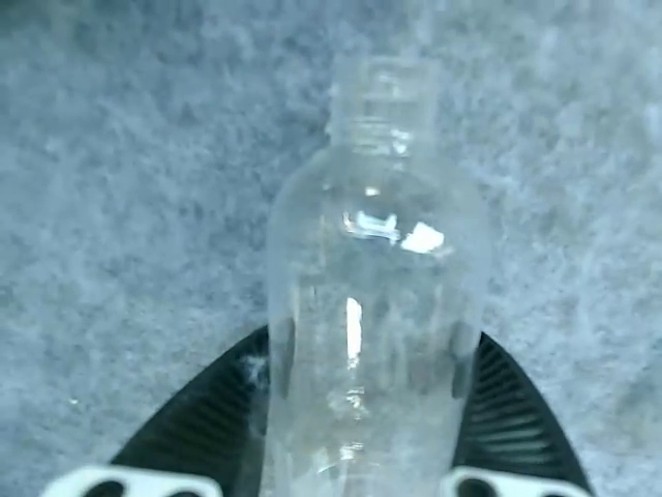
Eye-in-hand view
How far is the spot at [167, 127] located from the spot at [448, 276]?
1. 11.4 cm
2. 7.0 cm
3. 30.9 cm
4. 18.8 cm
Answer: 2. 7.0 cm
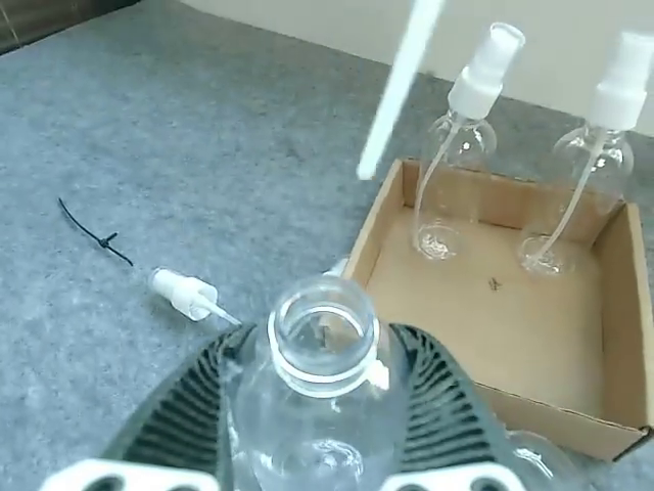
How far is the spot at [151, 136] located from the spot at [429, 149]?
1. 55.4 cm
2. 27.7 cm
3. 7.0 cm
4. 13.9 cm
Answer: 2. 27.7 cm
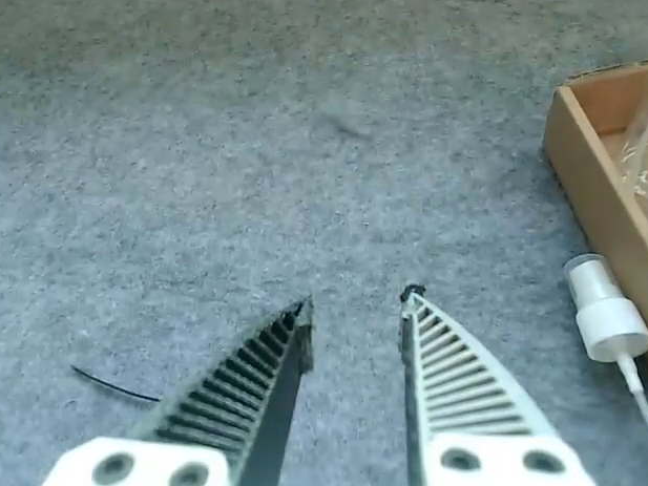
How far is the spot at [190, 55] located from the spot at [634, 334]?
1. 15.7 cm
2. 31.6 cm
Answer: 2. 31.6 cm
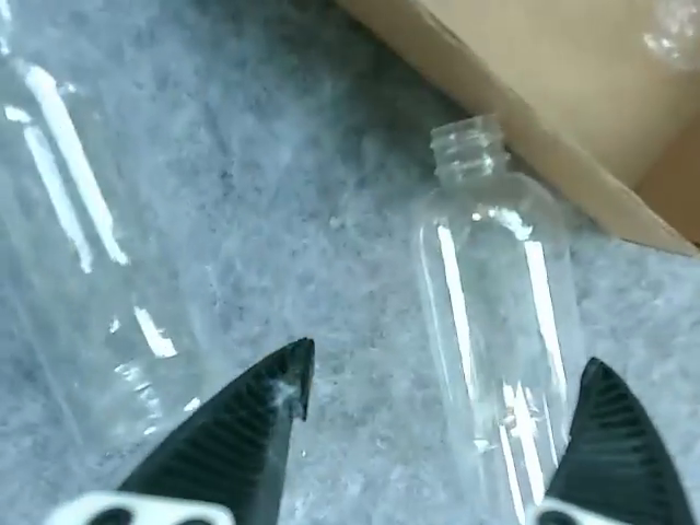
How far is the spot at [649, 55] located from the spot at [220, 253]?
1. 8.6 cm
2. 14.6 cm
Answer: 2. 14.6 cm
